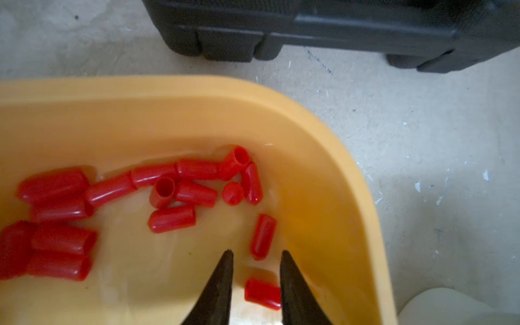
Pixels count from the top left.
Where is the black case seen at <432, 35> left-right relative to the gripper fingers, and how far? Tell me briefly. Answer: 10.0 centimetres right, approximately.
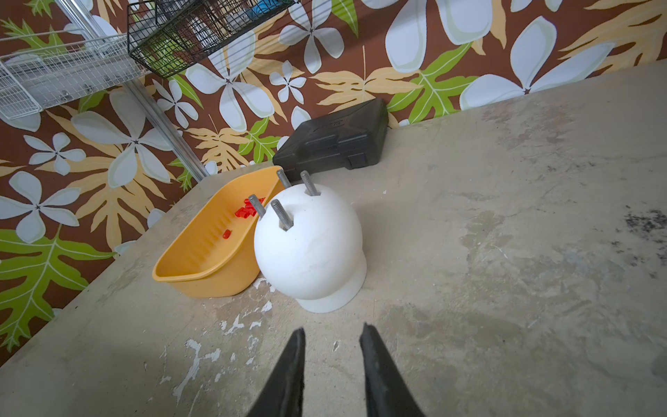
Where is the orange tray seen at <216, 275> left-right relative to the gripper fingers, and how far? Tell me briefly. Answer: 14.8 centimetres left, approximately.
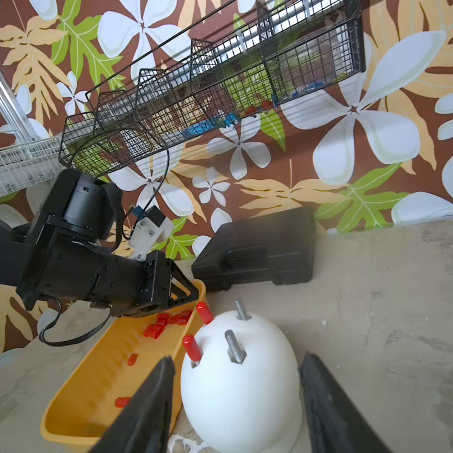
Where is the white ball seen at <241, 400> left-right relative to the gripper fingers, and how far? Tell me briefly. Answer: 0.3 centimetres right, approximately.
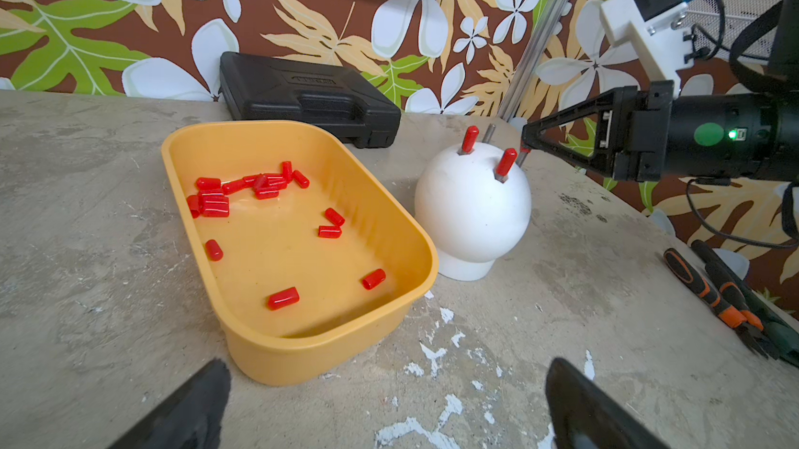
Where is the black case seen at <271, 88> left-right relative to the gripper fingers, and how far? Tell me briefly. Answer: 15.6 centimetres left, approximately.
